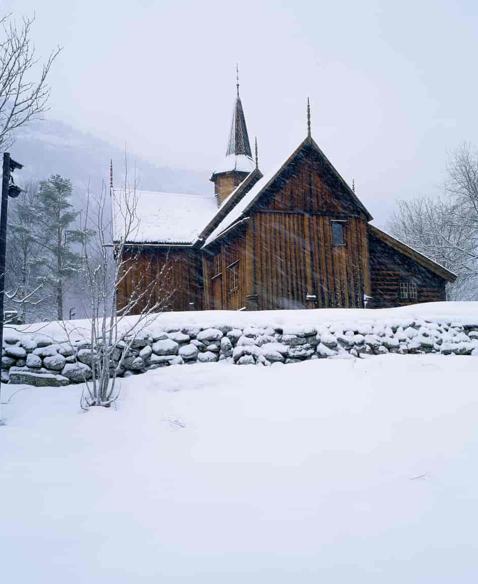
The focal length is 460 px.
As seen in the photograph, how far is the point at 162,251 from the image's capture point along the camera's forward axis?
1783 cm

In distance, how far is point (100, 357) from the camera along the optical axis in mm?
5853

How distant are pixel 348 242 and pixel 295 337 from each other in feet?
25.6

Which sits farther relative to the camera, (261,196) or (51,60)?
(261,196)

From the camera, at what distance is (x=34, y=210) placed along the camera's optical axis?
26588mm

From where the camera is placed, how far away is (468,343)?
7.40 metres

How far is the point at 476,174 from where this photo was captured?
70.6 ft

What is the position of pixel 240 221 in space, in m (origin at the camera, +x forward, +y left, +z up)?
(13.16, -0.03, 2.03)

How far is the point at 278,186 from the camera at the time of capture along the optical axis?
43.8 ft

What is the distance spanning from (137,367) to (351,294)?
8.75m

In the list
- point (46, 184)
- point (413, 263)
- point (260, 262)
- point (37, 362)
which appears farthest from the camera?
point (46, 184)

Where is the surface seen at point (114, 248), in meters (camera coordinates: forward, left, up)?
(6.06, 1.65, 0.58)

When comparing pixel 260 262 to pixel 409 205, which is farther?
pixel 409 205

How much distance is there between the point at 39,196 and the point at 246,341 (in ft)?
79.3

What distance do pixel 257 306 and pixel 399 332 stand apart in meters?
5.88

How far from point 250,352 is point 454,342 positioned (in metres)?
3.36

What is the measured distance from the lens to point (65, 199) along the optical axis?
2749 cm

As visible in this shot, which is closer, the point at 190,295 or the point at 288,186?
the point at 288,186

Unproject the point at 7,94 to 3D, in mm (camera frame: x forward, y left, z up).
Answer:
(6473, 3273, 2800)

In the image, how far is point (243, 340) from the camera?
6802mm

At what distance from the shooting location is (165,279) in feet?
58.2

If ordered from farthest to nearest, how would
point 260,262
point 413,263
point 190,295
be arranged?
1. point 190,295
2. point 413,263
3. point 260,262

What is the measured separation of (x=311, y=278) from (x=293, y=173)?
3165mm
